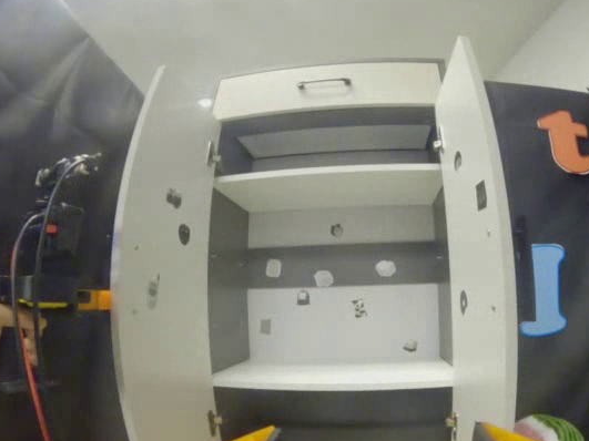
Guess how far pixel column 424, row 121 is from the lens. I need it in cm. Number only.
=> 76.2
When you look at this picture and think about how far things are from the camera, which would you say is nearer, pixel column 499, row 372 or pixel column 149, row 334?
=> pixel column 499, row 372
Estimate how far from the lens pixel column 339, row 399 is. I need it in cm. Number only.
=> 85.4
camera to pixel column 362, row 121 longer than camera to pixel column 500, row 344? Yes or no?
=> yes
